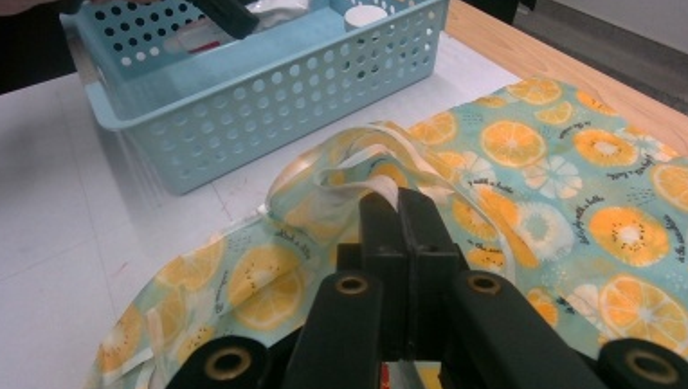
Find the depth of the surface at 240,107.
28.6cm

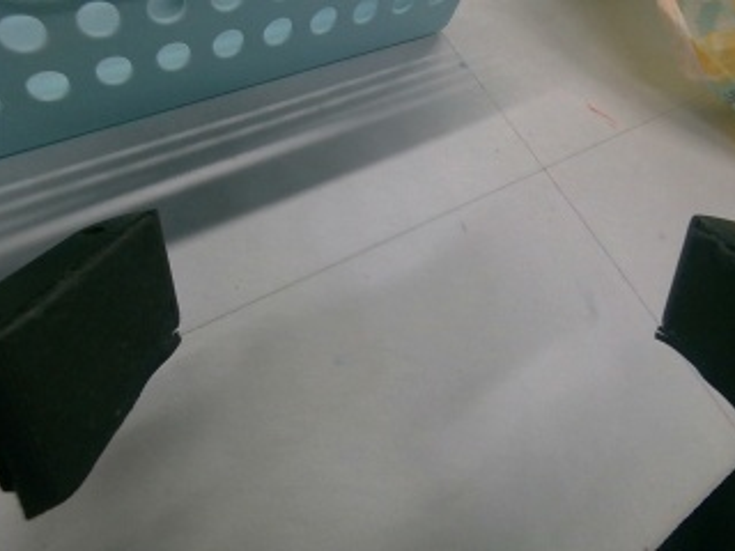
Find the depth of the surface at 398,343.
13.7cm

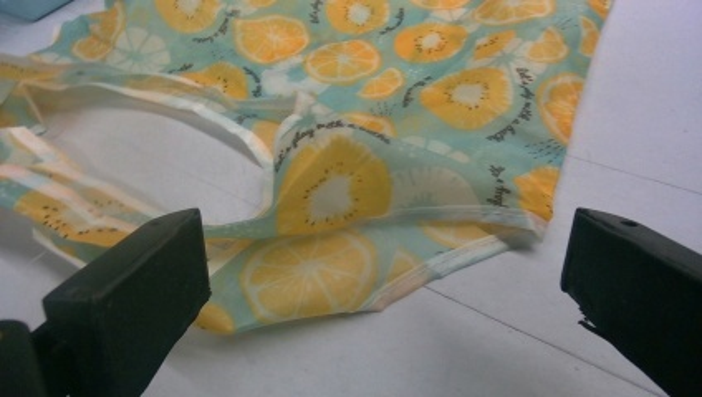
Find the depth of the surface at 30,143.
18.9cm

